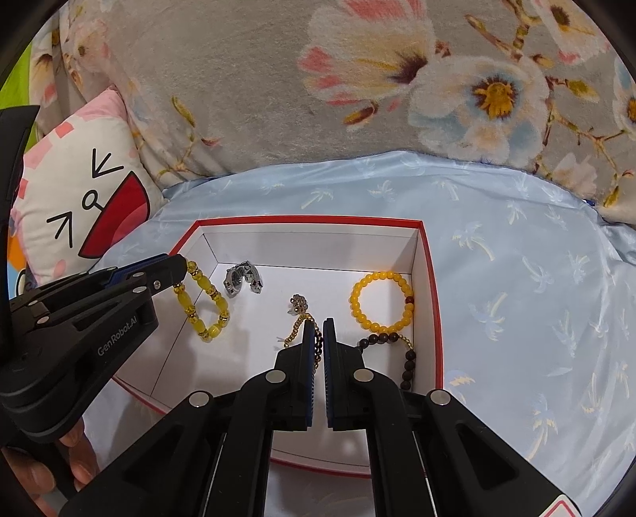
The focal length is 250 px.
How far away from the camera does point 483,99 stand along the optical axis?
0.216 meters

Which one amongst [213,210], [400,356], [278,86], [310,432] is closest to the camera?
[310,432]

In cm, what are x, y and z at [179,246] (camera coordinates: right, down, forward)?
(-14.4, -2.1, 22.3)

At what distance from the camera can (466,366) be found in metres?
0.162

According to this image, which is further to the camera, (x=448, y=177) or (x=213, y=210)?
(x=213, y=210)

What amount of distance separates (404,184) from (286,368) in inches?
11.46

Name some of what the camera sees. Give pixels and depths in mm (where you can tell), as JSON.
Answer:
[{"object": "orange bead bracelet", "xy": [381, 302]}, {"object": "small brooch", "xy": [299, 303], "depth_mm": 221}]

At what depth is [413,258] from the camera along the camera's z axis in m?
0.219

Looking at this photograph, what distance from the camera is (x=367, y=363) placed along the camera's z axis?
0.180 metres

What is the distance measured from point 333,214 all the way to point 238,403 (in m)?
0.259

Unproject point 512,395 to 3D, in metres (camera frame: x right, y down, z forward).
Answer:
(0.156, 0.103, 0.133)

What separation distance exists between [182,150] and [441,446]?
1.785ft

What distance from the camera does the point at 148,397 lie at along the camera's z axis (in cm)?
16.6

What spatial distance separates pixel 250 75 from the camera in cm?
26.2

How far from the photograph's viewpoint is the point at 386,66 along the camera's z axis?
226mm

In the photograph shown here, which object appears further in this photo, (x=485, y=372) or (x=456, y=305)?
(x=456, y=305)

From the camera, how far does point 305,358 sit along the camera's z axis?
0.297 ft

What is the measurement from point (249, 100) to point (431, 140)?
27.9 centimetres
